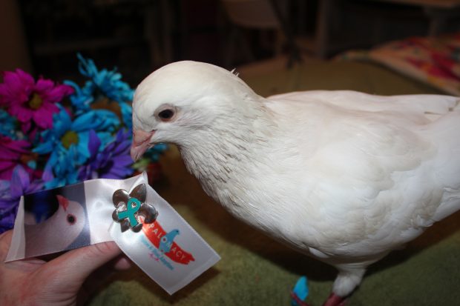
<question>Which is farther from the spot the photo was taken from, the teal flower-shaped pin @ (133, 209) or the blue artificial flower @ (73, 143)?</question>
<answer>the blue artificial flower</answer>
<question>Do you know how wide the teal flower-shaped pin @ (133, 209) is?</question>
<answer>2.0 centimeters</answer>
